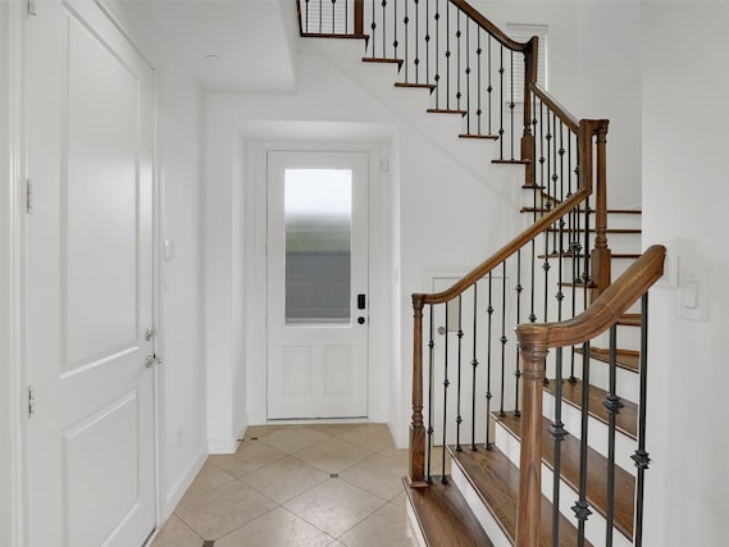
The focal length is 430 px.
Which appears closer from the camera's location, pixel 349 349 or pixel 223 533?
pixel 223 533

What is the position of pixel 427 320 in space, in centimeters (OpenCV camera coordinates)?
(45, 34, 311)

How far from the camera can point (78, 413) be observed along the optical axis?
58.7 inches

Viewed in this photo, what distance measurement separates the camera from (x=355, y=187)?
12.0 ft

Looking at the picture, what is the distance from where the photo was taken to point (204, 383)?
2.98m

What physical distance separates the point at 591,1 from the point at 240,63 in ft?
11.5

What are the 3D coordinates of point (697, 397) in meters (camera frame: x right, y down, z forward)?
(0.79, 0.29, 1.03)

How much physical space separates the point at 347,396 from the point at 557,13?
4052 millimetres

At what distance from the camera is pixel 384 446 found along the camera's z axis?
3.20 m

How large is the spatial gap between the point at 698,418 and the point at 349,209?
2952 millimetres

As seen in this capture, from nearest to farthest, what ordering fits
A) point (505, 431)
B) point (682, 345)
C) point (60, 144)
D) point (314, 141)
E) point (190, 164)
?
point (682, 345) < point (60, 144) < point (505, 431) < point (190, 164) < point (314, 141)

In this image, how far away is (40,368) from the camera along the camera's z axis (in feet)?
4.22

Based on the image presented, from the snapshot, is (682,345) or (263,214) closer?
(682,345)

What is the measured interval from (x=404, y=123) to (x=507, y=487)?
8.00 feet

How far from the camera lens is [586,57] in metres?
4.07

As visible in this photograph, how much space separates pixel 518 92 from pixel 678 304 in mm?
3644

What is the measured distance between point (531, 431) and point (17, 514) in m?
1.40

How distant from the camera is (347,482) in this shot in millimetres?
2658

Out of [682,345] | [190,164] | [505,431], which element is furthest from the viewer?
[190,164]

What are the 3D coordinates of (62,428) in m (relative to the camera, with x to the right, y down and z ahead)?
(-1.01, 0.52, 1.39)

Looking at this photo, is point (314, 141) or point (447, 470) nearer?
point (447, 470)

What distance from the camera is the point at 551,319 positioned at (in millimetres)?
3126

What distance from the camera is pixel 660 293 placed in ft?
3.78
